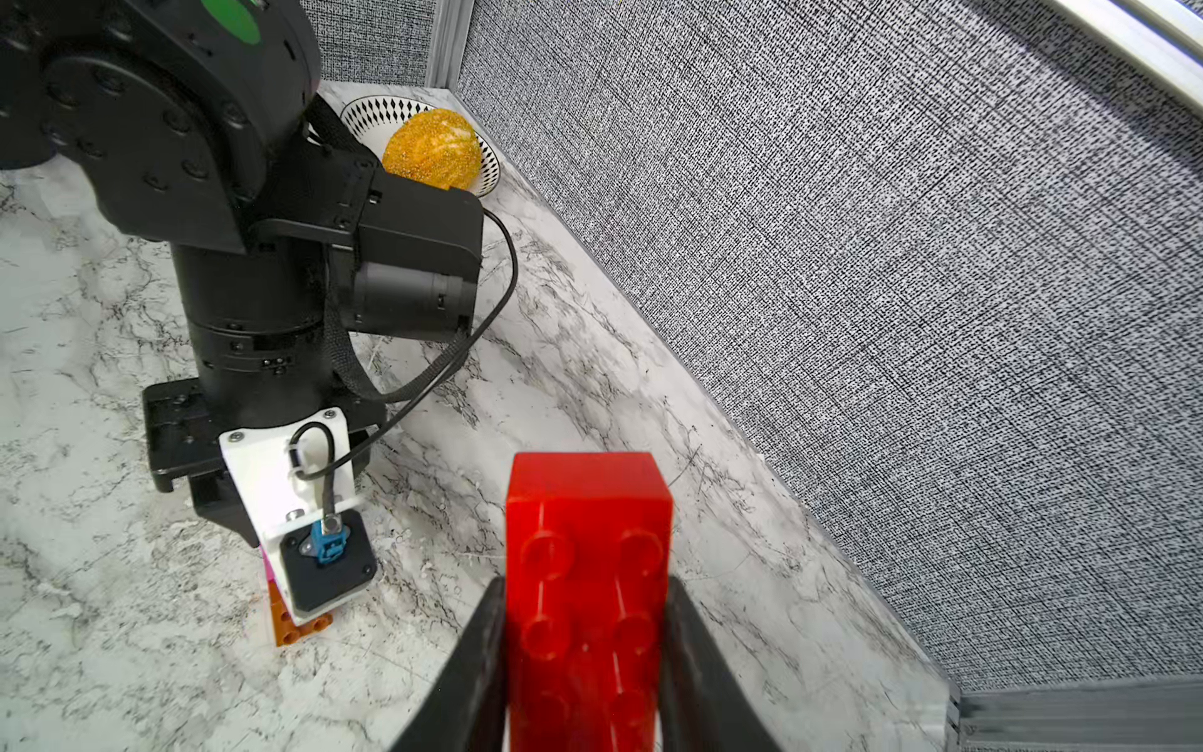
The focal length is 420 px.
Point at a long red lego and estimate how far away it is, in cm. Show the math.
Pixel: (586, 505)
Endpoints: (507, 602), (664, 602)
Size in the image = 664 - 507 = 157 px
Real size ≈ 3.0 cm
Depth = focal length × real size / size in the image = 420 × 3.0 / 157 = 8.0 cm
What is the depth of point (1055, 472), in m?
0.42
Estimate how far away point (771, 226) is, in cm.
51.1
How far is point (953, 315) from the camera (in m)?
0.43
